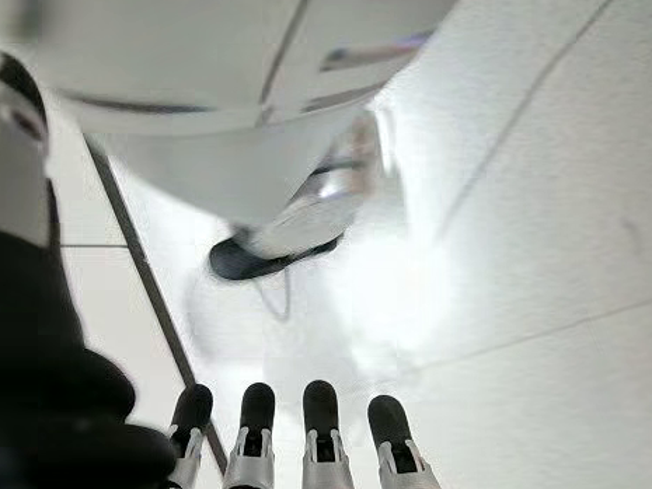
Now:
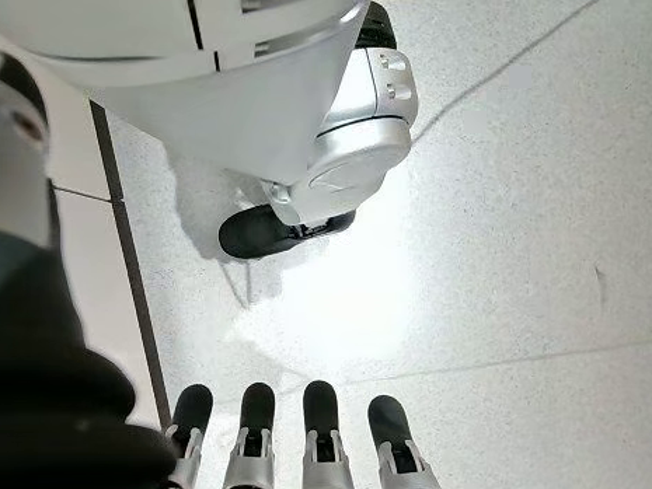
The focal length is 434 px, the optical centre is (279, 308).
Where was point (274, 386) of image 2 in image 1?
hidden
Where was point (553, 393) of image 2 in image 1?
[602, 356]
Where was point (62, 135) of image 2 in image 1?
[72, 198]
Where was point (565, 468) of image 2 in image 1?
[631, 432]
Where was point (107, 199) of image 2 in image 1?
[123, 245]
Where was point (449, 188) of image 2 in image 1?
[451, 169]
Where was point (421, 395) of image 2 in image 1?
[457, 380]
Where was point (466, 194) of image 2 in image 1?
[470, 171]
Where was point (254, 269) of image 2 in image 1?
[272, 284]
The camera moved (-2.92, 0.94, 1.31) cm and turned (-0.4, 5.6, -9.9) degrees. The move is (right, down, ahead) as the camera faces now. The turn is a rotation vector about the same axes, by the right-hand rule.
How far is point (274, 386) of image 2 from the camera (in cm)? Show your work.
Same point in image 1: hidden, so can't triangulate
Depth ≈ 62.8 cm
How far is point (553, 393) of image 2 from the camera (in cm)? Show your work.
Same point in image 1: (602, 356)
Lens distortion: too large to triangulate
Depth ≈ 61.7 cm
